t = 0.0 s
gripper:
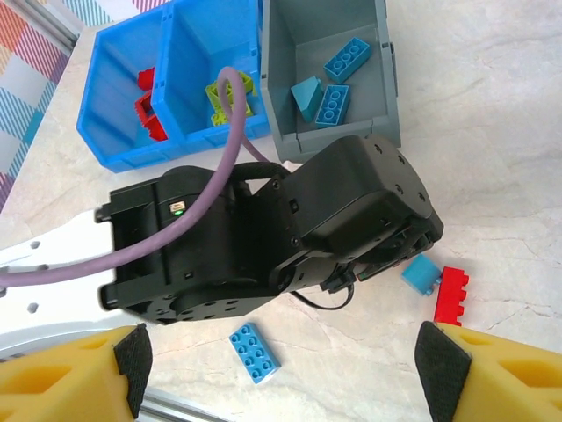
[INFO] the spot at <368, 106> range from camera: 481 millimeters
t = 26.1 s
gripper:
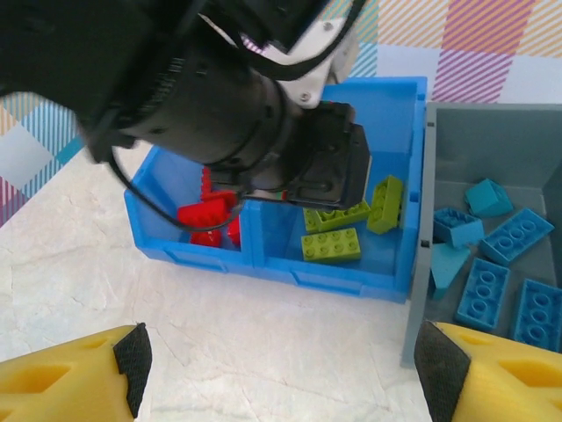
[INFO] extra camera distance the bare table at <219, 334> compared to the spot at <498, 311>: 70 millimeters
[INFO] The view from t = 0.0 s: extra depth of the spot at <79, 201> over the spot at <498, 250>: 263 millimeters
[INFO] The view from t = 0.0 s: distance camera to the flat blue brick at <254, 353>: 401 millimeters
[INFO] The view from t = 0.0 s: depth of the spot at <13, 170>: 785 millimeters
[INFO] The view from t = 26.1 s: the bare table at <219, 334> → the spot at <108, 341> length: 324 millimeters
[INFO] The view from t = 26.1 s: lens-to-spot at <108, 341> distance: 79 millimeters
